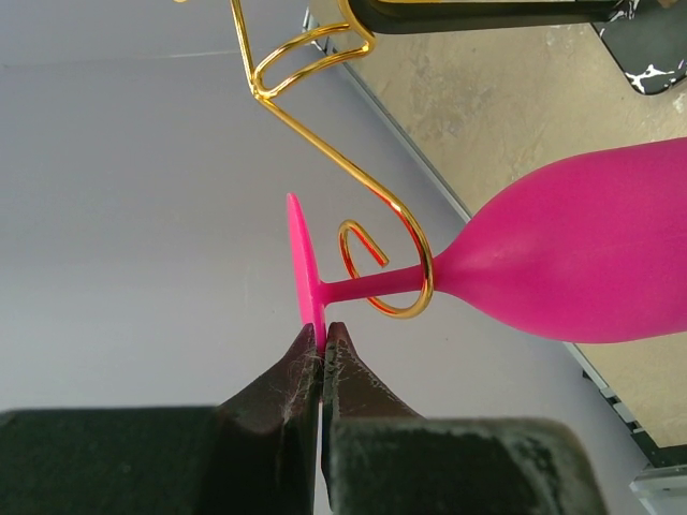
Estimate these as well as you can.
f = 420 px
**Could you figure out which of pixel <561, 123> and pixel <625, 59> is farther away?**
I'd go with pixel <561, 123>.

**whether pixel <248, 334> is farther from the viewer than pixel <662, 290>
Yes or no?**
yes

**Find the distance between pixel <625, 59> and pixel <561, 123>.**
Estimated: 7.7 centimeters.

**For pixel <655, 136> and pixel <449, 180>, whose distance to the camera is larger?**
It would be pixel <449, 180>.

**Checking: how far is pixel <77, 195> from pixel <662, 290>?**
I'd say 49.0 centimeters.

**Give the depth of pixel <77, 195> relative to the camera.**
About 42.9 centimeters from the camera.

